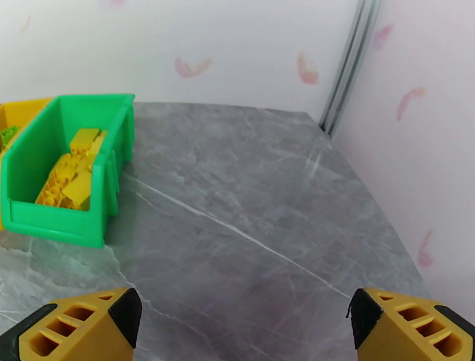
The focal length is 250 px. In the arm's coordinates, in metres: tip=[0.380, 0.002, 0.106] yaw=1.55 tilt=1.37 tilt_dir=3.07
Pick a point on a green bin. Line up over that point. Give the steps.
Green bin: at (55, 227)
Going straight down, the gripper lands at: (220, 351)
Error right in the picture ≈ -0.149 m
Error up in the picture ≈ 0.060 m
Picture right, in the arm's axes = (cos(yaw), sin(yaw)) = (cos(1.55), sin(1.55)) = (0.021, 1.000)
Picture up, in the arm's axes = (-sin(yaw), cos(yaw)) = (-1.000, 0.021)
Move = error right × picture right + error up × picture up = -0.149 × (0.021, 1.000) + 0.060 × (-1.000, 0.021) = (-0.063, -0.148) m
New position = tip + move = (0.380, 0.002) + (-0.063, -0.148) = (0.317, -0.146) m
Length of the move = √((-0.063)² + (-0.148)²) = 0.161 m
Already lined up (within 0.02 m)? 0.161 ≥ 0.02, so no
